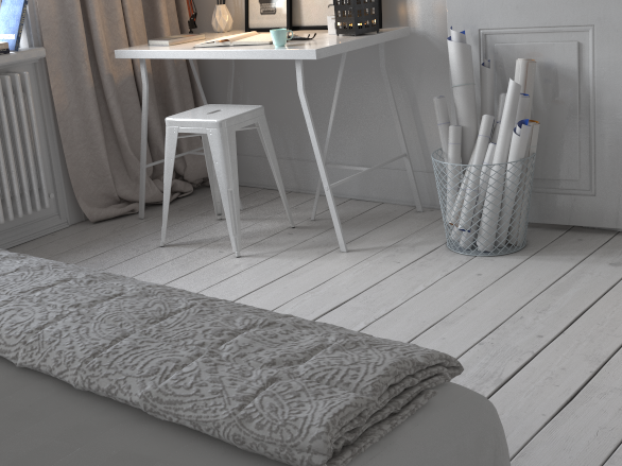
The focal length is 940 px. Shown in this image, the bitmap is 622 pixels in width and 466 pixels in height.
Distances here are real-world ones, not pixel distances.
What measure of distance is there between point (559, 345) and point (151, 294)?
1465mm

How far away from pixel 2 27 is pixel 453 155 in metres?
1.97

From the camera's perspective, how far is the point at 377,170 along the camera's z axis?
419 cm

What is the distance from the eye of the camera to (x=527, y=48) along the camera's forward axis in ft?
11.4

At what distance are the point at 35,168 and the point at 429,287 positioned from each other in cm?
183

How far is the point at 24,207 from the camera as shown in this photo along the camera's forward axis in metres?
3.95

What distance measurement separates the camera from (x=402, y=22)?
3.89m

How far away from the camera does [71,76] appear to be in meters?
4.08

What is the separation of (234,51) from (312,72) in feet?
2.37

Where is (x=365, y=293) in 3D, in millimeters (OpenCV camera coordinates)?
(182, 202, 3179)

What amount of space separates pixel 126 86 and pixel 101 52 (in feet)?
0.75

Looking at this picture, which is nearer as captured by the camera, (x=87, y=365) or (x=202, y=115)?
(x=87, y=365)

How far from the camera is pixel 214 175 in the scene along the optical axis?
407 cm

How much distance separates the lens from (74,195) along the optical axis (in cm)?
427

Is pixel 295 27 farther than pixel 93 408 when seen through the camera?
Yes

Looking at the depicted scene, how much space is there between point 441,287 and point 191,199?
5.66 feet

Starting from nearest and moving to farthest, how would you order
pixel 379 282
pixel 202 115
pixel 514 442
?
pixel 514 442
pixel 379 282
pixel 202 115

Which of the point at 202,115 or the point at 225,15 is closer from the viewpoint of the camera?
the point at 202,115

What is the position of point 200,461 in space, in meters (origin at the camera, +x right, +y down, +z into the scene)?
(-0.14, 0.29, 1.20)

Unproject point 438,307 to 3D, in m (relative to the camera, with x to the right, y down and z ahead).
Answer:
(0.40, 0.23, 3.03)

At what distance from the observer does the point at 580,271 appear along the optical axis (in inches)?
127

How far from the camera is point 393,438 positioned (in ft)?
4.07

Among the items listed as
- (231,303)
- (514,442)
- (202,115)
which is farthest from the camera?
(202,115)
